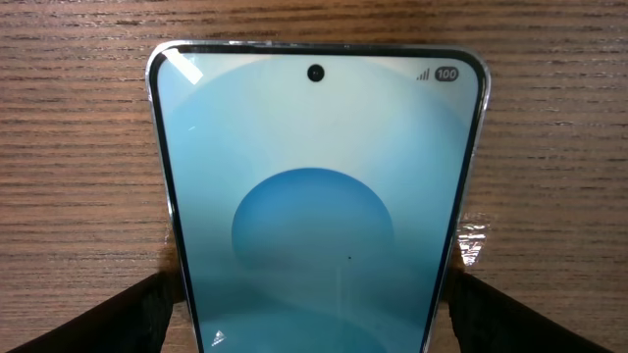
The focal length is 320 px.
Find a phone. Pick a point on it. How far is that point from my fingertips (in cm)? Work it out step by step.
Where the fingertips would meet: pixel (311, 290), depth ≈ 9.5 cm
Phone: pixel (317, 133), depth ≈ 7.0 cm
Forward = object depth - fingertip depth = 7.0 - 9.5 = -2.5 cm
Right of the fingertips ≈ 0.2 cm
Down from the fingertips ≈ -4.3 cm
Straight-line distance = √(forward² + right² + down²) = √((-2.5)² + 0.2² + (-4.3)²) = 5.0 cm
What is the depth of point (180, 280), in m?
0.097
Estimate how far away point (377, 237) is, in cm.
8.2
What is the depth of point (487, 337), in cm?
7.8
